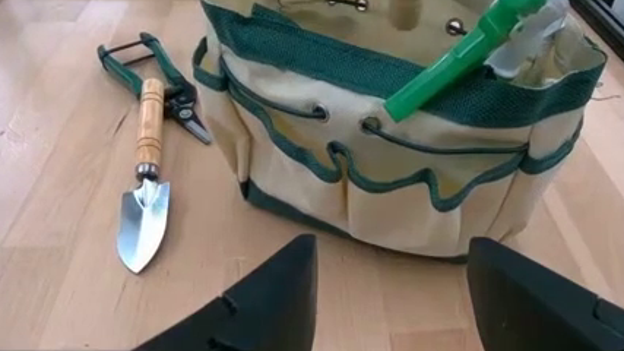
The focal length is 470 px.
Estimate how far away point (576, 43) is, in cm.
21.2
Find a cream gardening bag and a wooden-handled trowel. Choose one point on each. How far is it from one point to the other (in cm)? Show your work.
Cream gardening bag: pixel (425, 182), depth ~ 23.4 cm
Wooden-handled trowel: pixel (143, 211), depth ~ 30.9 cm
Gap in the image plane ~ 17.4 cm
Depth gap = 30.9 - 23.4 = 7.5 cm
Total distance = sqrt(gap in the image plane**2 + depth gap**2) = sqrt(17.4**2 + 7.5**2) = 18.9 cm
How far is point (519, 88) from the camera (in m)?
0.19
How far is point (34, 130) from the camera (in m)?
0.37
